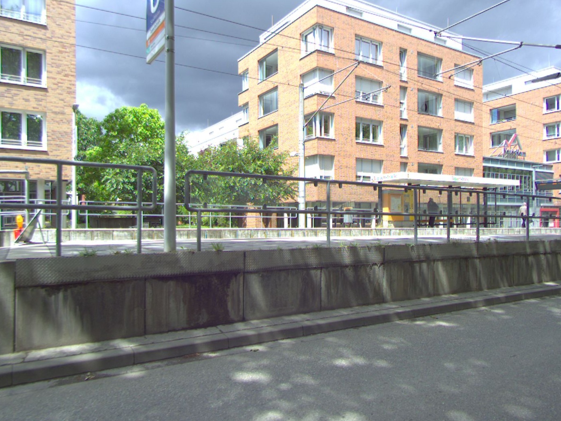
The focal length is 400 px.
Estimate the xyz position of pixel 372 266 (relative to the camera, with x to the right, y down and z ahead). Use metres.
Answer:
(1.36, 0.81, 6.03)

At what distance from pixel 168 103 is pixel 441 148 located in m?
32.7

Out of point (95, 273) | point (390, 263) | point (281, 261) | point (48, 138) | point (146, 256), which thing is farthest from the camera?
point (48, 138)

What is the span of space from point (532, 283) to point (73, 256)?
27.5 ft

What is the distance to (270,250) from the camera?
5.05m

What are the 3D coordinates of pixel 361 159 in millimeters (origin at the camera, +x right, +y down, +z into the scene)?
(5730, -3475, 29040)

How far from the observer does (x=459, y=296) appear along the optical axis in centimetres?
676

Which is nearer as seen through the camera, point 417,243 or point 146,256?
point 146,256

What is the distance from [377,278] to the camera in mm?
6083

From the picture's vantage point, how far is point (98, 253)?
410 cm

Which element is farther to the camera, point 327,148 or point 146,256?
point 327,148

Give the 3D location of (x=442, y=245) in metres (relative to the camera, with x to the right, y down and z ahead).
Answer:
(2.72, 0.57, 6.97)

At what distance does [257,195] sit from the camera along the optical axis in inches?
865

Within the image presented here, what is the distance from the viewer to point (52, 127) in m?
17.6

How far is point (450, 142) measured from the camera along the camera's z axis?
34.3 m

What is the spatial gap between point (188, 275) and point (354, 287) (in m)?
2.58

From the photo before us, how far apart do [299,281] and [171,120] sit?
256 cm

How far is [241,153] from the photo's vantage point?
21.5 meters

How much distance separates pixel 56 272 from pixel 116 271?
0.55 metres

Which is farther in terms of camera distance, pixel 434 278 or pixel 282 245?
pixel 434 278

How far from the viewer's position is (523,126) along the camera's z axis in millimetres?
47272

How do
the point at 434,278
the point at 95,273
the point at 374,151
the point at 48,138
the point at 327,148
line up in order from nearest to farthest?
the point at 95,273 < the point at 434,278 < the point at 48,138 < the point at 327,148 < the point at 374,151

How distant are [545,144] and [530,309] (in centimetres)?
4710
